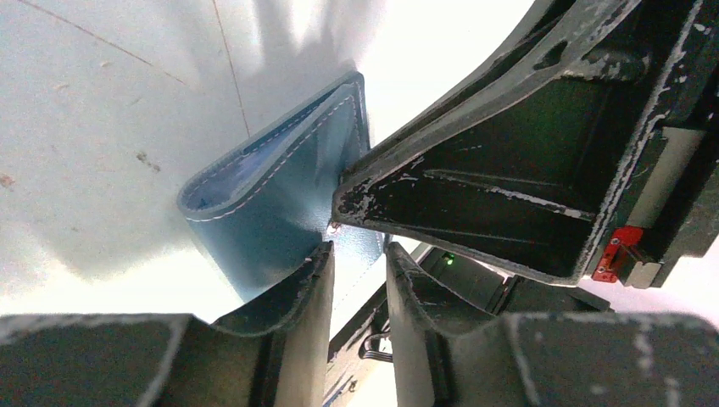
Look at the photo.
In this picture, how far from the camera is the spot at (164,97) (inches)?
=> around 3.4 inches
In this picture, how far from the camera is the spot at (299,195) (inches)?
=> around 4.9 inches
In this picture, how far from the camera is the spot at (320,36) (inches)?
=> around 4.6 inches
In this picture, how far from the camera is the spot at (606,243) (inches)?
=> around 4.0 inches
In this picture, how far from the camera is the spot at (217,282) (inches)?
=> around 5.1 inches
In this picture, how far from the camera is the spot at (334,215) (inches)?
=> around 5.0 inches
